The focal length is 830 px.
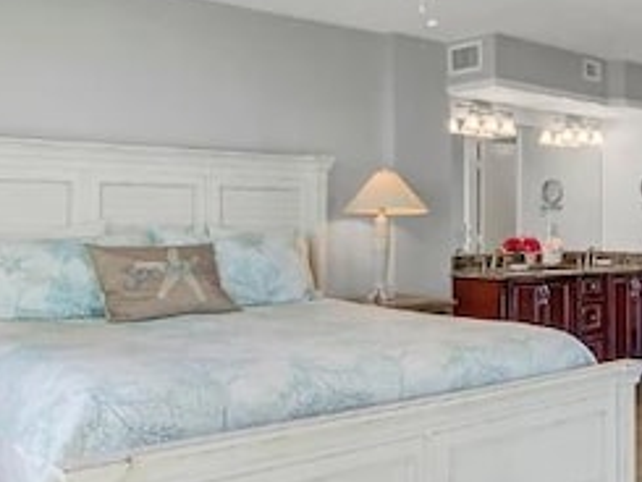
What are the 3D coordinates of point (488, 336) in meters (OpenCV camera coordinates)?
(0.62, 0.35, 2.97)

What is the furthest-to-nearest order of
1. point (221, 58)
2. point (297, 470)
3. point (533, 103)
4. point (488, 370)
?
point (533, 103), point (221, 58), point (488, 370), point (297, 470)

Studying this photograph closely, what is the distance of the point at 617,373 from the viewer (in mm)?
3091

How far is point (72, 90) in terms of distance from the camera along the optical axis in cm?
442

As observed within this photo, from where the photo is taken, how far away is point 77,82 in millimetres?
4437

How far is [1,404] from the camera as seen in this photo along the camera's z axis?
8.97ft

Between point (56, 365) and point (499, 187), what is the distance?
4.60 m

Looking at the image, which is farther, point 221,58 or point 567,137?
point 567,137

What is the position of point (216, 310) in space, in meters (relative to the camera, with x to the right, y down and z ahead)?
(-0.45, 0.31, 3.85)

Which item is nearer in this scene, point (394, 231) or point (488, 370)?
point (488, 370)

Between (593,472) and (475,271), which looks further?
(475,271)

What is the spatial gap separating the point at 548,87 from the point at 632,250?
182 centimetres

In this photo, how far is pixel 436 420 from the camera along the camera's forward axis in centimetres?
261

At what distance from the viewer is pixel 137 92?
4.60 m

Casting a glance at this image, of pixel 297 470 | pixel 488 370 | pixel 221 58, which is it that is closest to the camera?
pixel 297 470

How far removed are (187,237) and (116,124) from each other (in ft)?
2.44

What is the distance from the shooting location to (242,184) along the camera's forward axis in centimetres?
482

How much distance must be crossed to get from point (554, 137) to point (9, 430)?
5.21 m

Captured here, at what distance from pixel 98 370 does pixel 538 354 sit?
1.50 m

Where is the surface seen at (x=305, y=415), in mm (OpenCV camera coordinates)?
(-36, 503, 2425)

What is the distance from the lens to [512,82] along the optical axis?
213 inches

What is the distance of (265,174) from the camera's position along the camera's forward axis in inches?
193

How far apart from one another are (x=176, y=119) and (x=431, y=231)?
185cm
